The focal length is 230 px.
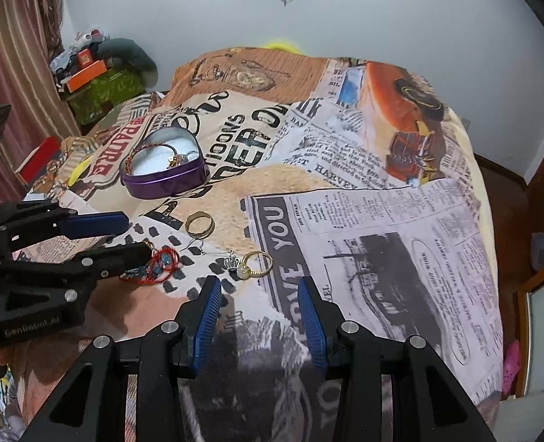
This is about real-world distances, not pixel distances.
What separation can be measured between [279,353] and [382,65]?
0.737 m

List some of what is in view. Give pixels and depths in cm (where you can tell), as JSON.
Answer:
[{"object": "bed", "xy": [377, 210], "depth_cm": 22.1}, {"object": "crown ring", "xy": [251, 265]}]

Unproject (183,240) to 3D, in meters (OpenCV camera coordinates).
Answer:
(-0.065, 0.014, 0.163)

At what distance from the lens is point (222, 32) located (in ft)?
3.379

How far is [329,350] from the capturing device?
0.068m

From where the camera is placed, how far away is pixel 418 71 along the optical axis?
927 millimetres

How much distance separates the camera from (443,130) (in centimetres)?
38.9

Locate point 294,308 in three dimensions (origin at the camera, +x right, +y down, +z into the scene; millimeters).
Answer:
(14, 52, 133)

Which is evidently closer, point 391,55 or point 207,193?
point 207,193

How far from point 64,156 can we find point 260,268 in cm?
106.1

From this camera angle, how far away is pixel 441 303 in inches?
6.24

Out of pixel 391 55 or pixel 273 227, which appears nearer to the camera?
pixel 273 227

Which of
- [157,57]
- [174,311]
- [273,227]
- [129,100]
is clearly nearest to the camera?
[174,311]

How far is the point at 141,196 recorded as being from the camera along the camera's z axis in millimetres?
232

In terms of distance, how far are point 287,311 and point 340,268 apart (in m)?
0.054

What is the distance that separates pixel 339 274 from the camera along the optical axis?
0.157m

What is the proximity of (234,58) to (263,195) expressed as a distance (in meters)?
0.564

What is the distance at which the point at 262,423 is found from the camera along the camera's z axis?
7.5cm
